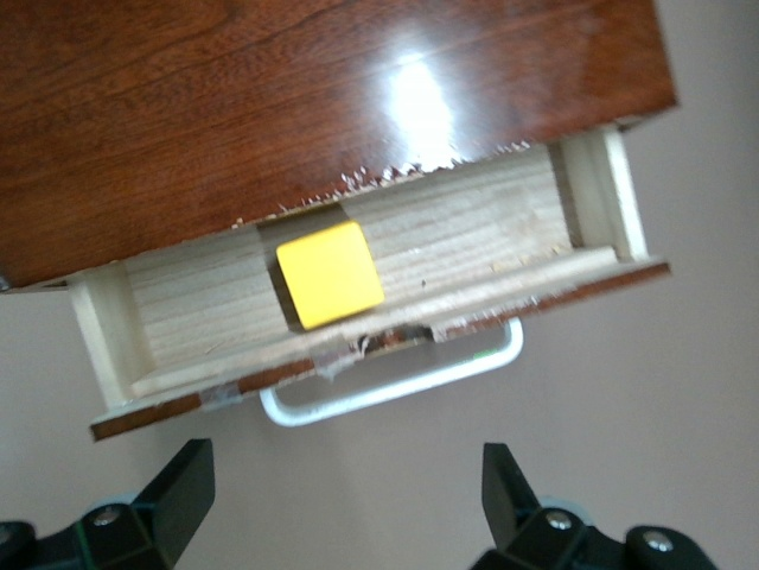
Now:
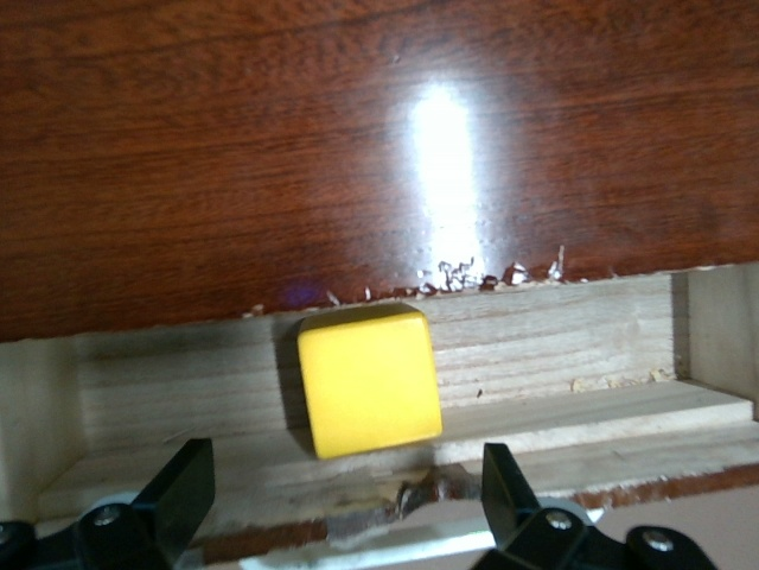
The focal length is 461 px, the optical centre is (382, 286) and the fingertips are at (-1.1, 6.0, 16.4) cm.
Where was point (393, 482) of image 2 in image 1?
[356, 337]
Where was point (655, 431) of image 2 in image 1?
[543, 279]
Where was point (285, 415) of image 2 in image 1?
[285, 321]
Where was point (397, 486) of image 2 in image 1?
[359, 337]
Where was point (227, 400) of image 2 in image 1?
[243, 317]
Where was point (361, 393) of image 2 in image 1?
[323, 280]
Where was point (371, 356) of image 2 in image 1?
[325, 255]
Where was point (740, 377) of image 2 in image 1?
[605, 232]
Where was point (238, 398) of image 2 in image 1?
[251, 314]
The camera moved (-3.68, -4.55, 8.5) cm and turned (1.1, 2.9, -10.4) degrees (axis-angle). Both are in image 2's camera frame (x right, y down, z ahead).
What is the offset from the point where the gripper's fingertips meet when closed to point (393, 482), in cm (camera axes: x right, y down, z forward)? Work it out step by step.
Match in image 1: (356, 337)
Lens distortion: small
Without the rotation = (356, 337) rotated by (-1.1, -2.9, 10.4) degrees = (323, 338)
Parallax in y = 338 − 482 = -144 px
Pixels from centre = 338 − 286 = 52 px
Depth = (focal length × move down − pixels from centre × move ahead) / parallax = (461 × (-4.55) − 52 × 8.5) / (-144) = (-2097.55 − 442) / (-144) = -2539.55 / (-144) = 17.6 cm
Right of the camera = (x − centre x) × depth / focal length = (393 − 382) × 17.6 / 461 = 0.4 cm
Down from the camera = (y − centre y) × depth / focal length = (482 − 286) × 17.6 / 461 = 7.5 cm
From the fingertips = (right, down, depth) − fingertips = (0.4, 7.5, 17.6) − (-1.1, 6.0, 16.4) = (1.5, 1.5, 1.2) cm
If I closed now, would that point be between the fingertips? maybe
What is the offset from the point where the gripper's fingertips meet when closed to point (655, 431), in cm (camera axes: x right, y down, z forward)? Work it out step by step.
Match in image 1: (543, 279)
Lens distortion: small
Without the rotation = (543, 279) rotated by (-1.1, -2.9, 10.4) degrees = (515, 314)
Parallax in x = 515 − 655 = -140 px
Pixels from centre = 515 − 382 = 133 px
Depth = (focal length × move right − pixels from centre × move ahead) / parallax = (461 × (-3.68) − 133 × 8.5) / (-140) = (-1696.48 − 1130.5) / (-140) = -2826.98 / (-140) = 20.2 cm
Right of the camera = (x − centre x) × depth / focal length = (655 − 382) × 20.2 / 461 = 12.0 cm
Down from the camera = (y − centre y) × depth / focal length = (431 − 286) × 20.2 / 461 = 6.4 cm
From the fingertips = (right, down, depth) − fingertips = (12.0, 6.4, 20.2) − (-1.1, 6.0, 16.4) = (13.1, 0.4, 3.8) cm
If I closed now, would that point be between the fingertips? no
